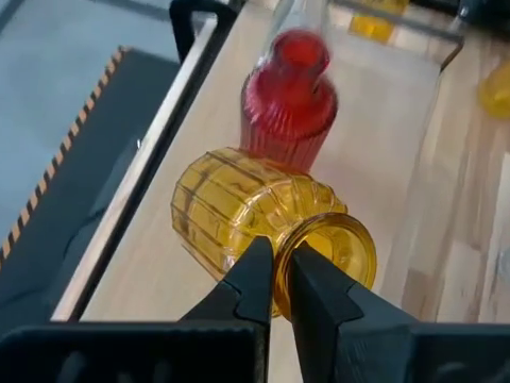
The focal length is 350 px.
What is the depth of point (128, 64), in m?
1.498
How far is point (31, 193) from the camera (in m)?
1.321
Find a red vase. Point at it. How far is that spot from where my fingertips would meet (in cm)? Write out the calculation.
Where the fingertips would meet: pixel (282, 255), depth ≈ 11.0 cm
Red vase: pixel (289, 101), depth ≈ 19.0 cm
Ahead = object depth − fingertip depth = 19.0 − 11.0 = 8.0 cm
Right of the fingertips ≈ 1.1 cm
Down from the fingertips ≈ -7.1 cm
Distance = √(ahead² + right² + down²) = √(8.0² + 1.1² + (-7.1)²) = 10.8 cm
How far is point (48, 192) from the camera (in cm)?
130.8
